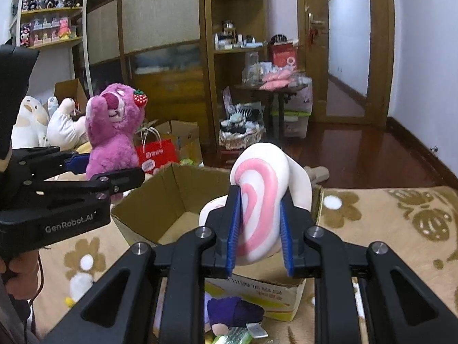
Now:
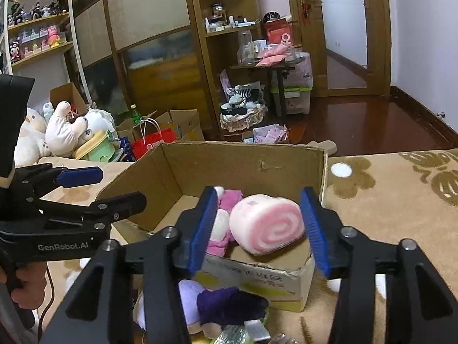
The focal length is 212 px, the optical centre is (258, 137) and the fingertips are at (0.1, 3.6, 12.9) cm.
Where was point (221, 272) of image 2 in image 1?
[226, 284]
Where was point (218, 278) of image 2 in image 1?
[224, 289]
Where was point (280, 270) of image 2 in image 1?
[282, 285]
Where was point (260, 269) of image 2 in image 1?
[265, 284]
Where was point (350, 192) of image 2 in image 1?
[338, 223]
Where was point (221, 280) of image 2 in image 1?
[226, 290]
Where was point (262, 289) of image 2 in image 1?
[262, 300]
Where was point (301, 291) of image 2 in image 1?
[295, 304]
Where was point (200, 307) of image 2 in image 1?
[210, 311]
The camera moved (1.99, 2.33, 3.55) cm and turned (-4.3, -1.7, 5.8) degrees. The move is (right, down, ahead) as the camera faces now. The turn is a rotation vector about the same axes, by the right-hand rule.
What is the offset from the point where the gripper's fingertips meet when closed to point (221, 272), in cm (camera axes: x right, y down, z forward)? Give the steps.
Same point in image 1: (226, 284)
Lens distortion: too large to triangulate
Depth ≈ 13.8 cm
Right of the camera ≈ -2.9 cm
Down from the camera ≈ 10.4 cm
From the fingertips = (right, down, depth) - fingertips = (-2.9, 10.4, 13.8) - (0.1, 3.6, 12.9) = (-3.0, 6.8, 0.9) cm
Between the fingers? no
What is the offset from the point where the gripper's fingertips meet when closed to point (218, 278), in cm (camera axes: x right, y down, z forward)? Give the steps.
Same point in image 1: (224, 289)
Lens distortion: too large to triangulate
Depth ≈ 15.1 cm
Right of the camera ≈ -3.4 cm
Down from the camera ≈ 12.2 cm
From the fingertips = (right, down, depth) - fingertips = (-3.4, 12.2, 15.1) - (0.1, 3.6, 12.9) = (-3.5, 8.6, 2.2) cm
Between the fingers? no
